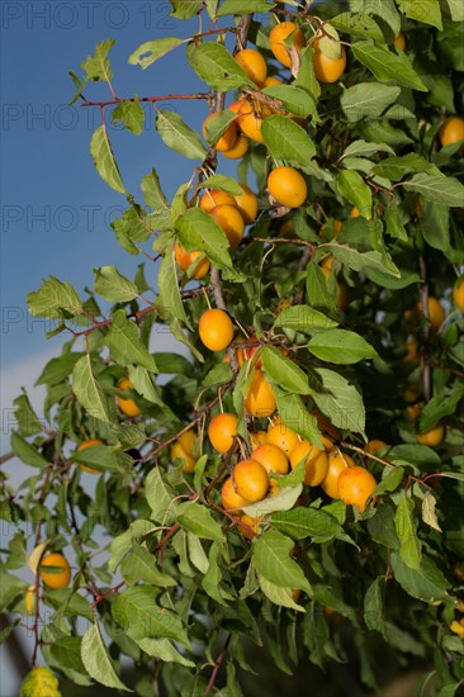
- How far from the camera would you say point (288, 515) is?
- 83.9 centimeters
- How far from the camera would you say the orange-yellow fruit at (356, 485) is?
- 89.4 centimeters
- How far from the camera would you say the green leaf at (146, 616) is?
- 88.0 centimeters
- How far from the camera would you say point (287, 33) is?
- 91.7 centimeters
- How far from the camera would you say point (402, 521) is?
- 87.5 centimeters
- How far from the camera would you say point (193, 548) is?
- 87.8 centimeters
